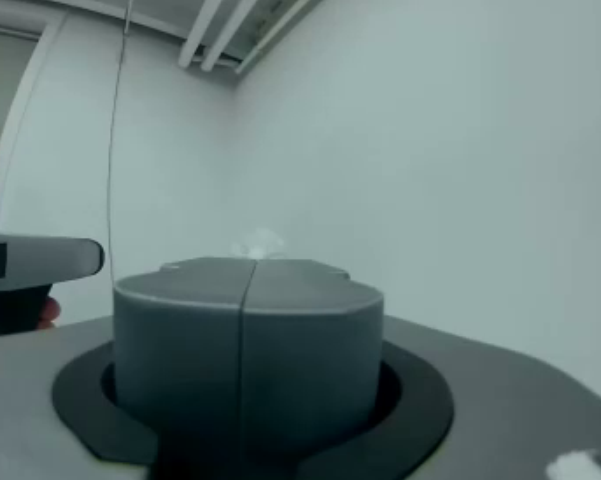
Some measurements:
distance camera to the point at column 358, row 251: 87.9 cm
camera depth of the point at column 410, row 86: 70.1 cm
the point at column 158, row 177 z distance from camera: 151.4 cm
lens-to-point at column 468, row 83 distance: 56.6 cm
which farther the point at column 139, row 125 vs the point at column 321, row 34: The point at column 139, row 125
